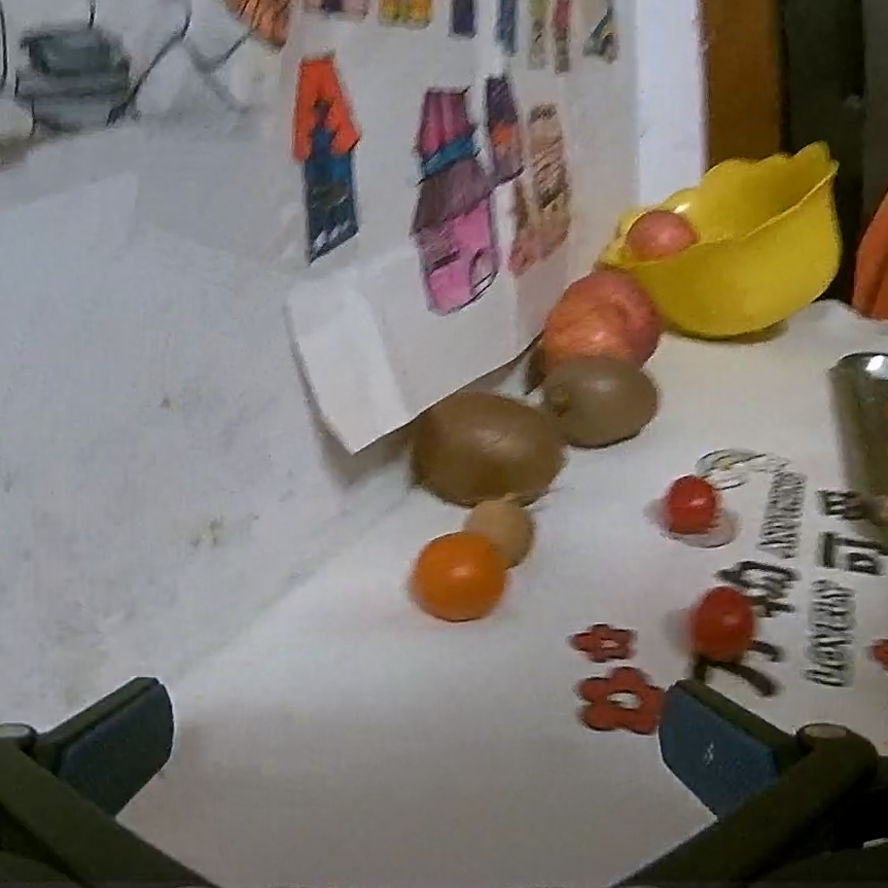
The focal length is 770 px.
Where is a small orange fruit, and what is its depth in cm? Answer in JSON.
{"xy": [458, 578], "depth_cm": 26.0}
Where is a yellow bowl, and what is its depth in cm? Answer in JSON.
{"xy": [767, 253], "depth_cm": 48.7}
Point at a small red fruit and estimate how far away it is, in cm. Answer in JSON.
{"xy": [693, 499], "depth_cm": 30.7}
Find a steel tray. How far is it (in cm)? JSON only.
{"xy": [886, 467], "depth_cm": 35.0}
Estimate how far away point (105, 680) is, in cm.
21.9
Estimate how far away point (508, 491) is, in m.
0.330
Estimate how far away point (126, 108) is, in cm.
18.6
